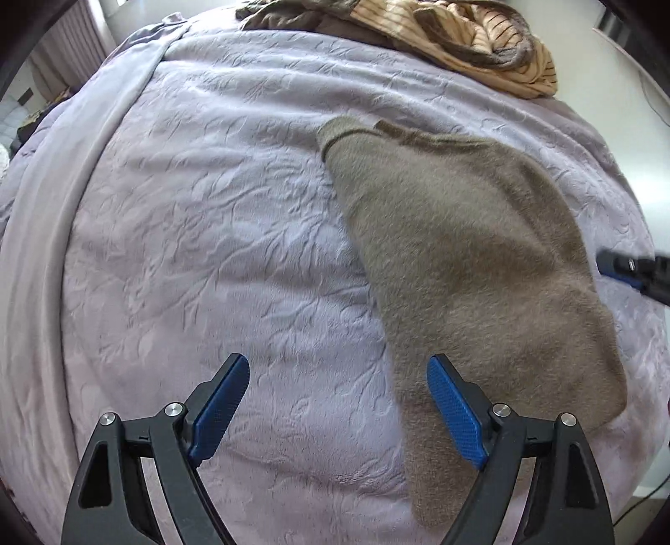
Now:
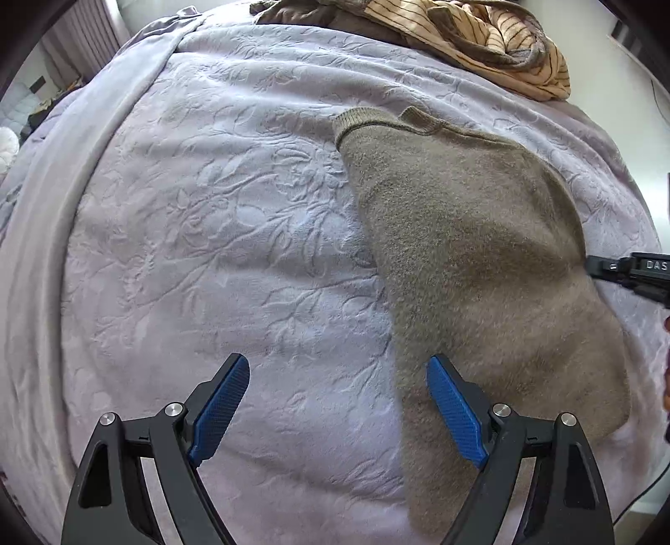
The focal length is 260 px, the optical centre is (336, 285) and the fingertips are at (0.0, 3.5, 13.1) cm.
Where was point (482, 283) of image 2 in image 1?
[464, 287]
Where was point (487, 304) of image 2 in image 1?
[471, 307]
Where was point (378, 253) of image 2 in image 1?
[365, 265]
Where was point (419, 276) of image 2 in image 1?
[401, 286]
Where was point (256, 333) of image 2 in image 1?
[259, 343]
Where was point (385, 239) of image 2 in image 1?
[369, 252]
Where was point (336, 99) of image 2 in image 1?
[325, 107]
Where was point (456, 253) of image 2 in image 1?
[436, 260]
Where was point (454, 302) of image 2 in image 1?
[438, 308]
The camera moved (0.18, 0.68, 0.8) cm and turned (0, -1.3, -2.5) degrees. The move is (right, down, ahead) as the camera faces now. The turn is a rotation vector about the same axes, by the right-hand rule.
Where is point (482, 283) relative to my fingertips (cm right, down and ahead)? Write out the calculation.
Same point in image 1: (464, 287)
Lens distortion: too large to triangulate
Estimated depth ≈ 14.3 cm
Right of the camera ≈ 9.0 cm
Down from the camera ≈ -0.1 cm
Offset = (right, down, depth) - fingertips = (9.0, -0.1, 14.3) - (0.0, 3.5, 13.1) = (9.0, -3.6, 1.2) cm
If I closed now, would that point be between the fingertips? no
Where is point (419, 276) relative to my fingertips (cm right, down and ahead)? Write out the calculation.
Same point in image 1: (401, 286)
Lens distortion: too large to triangulate
Estimated depth ≈ 14.6 cm
Right of the camera ≈ 4.8 cm
Down from the camera ≈ -0.6 cm
Offset = (right, down, depth) - fingertips = (4.8, -0.6, 14.6) - (0.0, 3.5, 13.1) = (4.8, -4.1, 1.5) cm
If I closed now, would that point be between the fingertips? no
